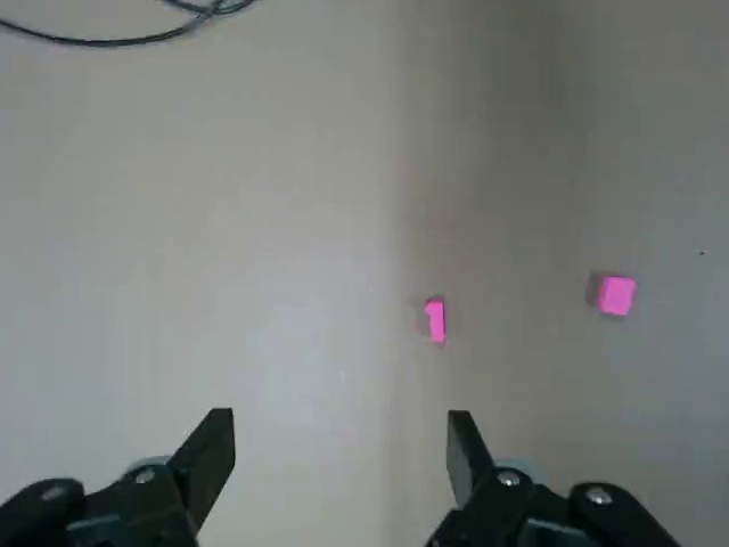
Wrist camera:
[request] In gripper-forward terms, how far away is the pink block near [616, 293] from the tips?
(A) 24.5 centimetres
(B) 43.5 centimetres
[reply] A
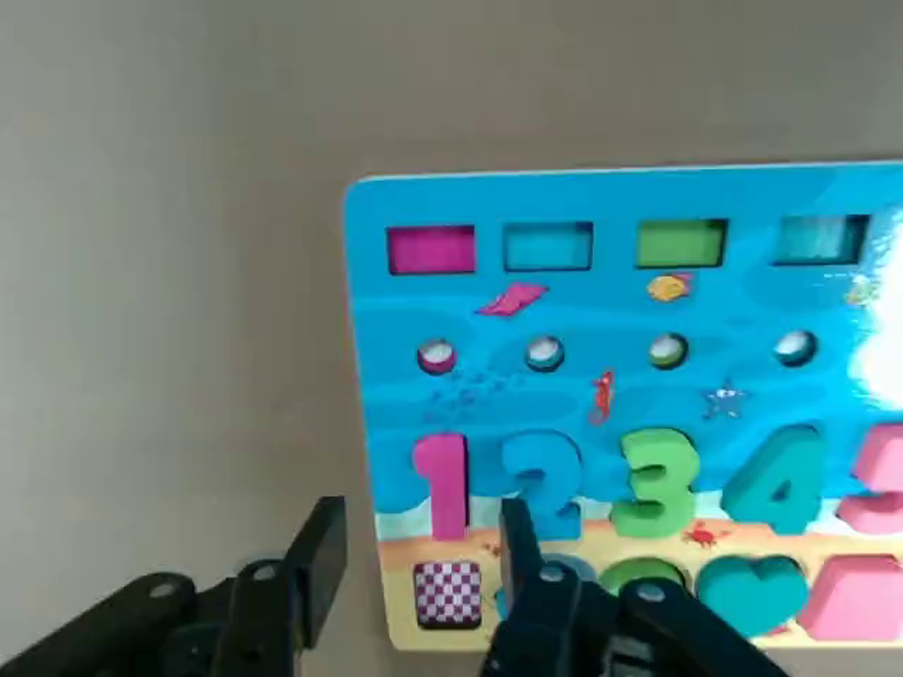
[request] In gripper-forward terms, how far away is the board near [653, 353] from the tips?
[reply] 1.5 centimetres.
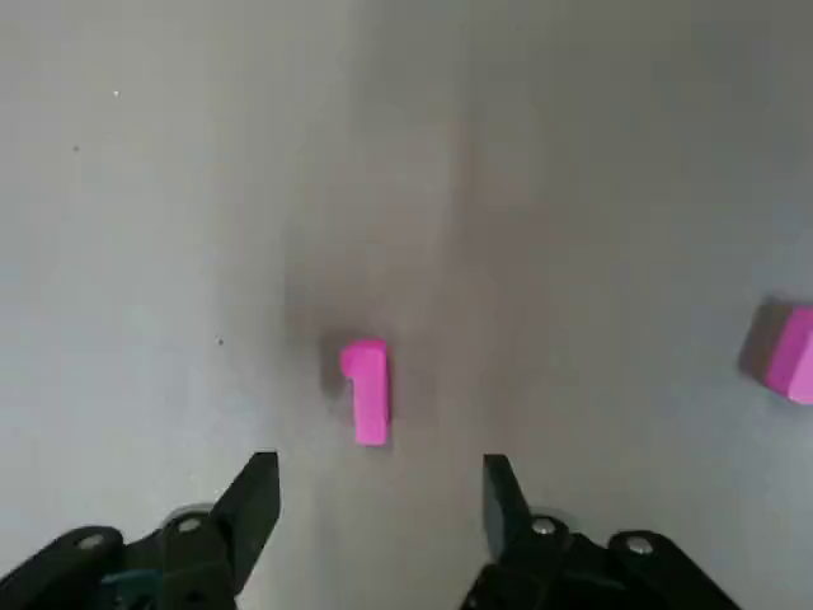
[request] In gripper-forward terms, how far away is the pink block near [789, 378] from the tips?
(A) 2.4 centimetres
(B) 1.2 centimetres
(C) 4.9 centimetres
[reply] A
